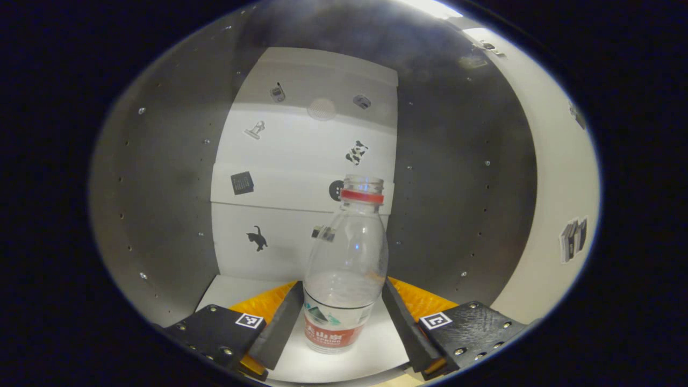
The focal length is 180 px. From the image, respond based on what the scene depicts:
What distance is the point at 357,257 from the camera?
3.98 inches

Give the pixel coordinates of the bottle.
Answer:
(345, 269)

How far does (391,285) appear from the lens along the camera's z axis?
12.2cm

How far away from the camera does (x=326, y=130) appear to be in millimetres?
315

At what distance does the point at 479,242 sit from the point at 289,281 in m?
0.353

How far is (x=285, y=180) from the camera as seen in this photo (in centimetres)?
29.6

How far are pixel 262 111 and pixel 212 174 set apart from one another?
16.7cm

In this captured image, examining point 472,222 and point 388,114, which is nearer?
point 472,222

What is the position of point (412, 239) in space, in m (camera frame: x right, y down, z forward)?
(0.124, 0.088, 0.281)

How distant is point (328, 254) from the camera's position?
105 mm

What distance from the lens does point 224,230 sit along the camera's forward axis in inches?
10.44

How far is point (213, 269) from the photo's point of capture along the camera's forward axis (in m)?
0.238

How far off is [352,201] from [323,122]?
27.1 cm

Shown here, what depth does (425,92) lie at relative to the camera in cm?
25.9

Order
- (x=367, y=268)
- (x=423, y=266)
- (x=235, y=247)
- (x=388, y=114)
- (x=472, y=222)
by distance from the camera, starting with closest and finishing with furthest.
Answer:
(x=367, y=268) < (x=472, y=222) < (x=423, y=266) < (x=235, y=247) < (x=388, y=114)

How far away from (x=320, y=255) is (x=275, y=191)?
21.9cm

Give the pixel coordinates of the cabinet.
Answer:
(161,204)

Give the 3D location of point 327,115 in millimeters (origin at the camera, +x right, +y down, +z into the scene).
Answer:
(-32, -187, 313)

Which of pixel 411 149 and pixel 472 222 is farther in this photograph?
pixel 411 149
